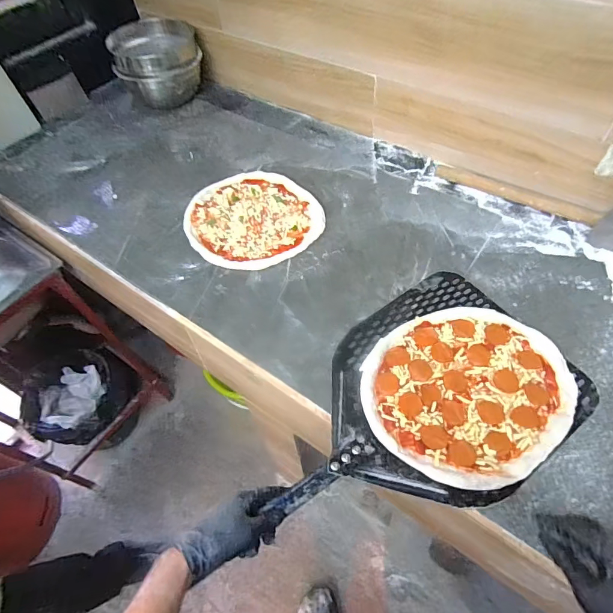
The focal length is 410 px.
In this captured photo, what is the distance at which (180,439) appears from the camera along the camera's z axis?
1.64 m

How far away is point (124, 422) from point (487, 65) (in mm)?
1594

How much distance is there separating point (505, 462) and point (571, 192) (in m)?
0.60

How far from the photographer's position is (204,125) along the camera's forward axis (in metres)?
1.18

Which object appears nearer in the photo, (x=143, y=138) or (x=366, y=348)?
(x=366, y=348)

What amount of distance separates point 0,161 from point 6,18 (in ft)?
1.26

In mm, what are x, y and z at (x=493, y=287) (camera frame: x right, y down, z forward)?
(365, -37, 795)

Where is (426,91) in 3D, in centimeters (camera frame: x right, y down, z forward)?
(27.0, -48.5, 91.7)

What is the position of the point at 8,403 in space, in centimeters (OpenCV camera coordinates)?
(-103.5, 33.7, 141.1)

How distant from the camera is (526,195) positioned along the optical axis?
910 mm

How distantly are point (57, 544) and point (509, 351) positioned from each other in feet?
5.16

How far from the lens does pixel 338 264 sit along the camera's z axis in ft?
2.79

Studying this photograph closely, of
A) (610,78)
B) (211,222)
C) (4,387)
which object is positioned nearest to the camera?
(610,78)

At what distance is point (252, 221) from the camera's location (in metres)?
0.93

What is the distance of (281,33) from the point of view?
1057 mm

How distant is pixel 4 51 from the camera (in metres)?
1.13

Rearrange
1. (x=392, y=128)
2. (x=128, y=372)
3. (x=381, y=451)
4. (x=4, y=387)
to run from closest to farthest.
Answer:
(x=381, y=451), (x=392, y=128), (x=4, y=387), (x=128, y=372)

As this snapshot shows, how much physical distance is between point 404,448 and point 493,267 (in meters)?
0.42

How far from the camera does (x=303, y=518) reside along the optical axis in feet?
4.62

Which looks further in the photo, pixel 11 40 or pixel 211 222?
pixel 11 40

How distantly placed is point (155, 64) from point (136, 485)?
1.45m

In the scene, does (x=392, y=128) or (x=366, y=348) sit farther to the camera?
(x=392, y=128)

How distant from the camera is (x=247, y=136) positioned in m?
1.14
